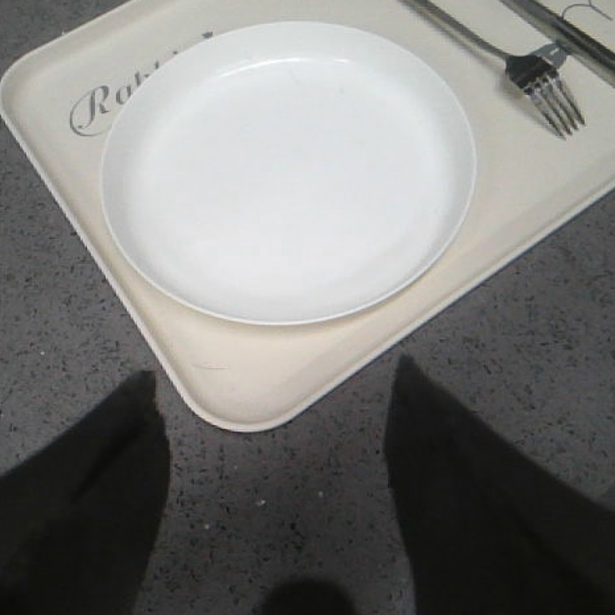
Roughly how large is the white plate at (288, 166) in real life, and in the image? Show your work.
Physical span ~ 18.4 cm
Opposite edges: (102, 173), (474, 173)
Apparent span = 474 - 102 = 372 px
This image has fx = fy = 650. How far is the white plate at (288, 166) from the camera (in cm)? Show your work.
Distance = focal length * physical span / apparent span = 650 * 18.4 / 372 = 32.2 cm
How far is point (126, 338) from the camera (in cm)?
30.2
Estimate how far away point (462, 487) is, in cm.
8.8
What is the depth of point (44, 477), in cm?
8.0
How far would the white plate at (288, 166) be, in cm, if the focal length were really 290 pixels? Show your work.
Distance = focal length * physical span / apparent span = 290 * 18.4 / 372 = 14.3 cm
